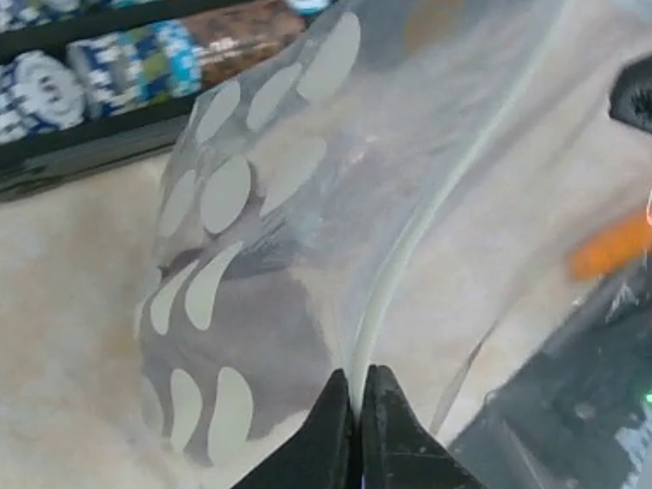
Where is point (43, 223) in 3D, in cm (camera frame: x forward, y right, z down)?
(39.9, -14.8, -1.0)

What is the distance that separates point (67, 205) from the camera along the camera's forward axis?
1.335 ft

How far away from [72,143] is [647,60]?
0.27 meters

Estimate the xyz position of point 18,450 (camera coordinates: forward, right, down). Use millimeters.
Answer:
(366, -151, 102)

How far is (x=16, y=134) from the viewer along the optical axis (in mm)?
358

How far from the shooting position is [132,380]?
0.40m

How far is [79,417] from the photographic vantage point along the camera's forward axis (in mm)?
382

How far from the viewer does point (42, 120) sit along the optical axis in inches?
14.21

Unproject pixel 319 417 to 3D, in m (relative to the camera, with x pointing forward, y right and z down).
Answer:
(0.113, -0.001, 0.027)

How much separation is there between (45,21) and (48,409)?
7.61 inches

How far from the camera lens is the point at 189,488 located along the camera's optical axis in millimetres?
395

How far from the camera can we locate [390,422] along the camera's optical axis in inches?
4.31

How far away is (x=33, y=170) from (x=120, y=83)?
2.31 inches

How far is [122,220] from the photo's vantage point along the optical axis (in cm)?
41.7

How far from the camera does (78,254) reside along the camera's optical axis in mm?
403

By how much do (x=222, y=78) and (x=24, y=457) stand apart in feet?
0.71
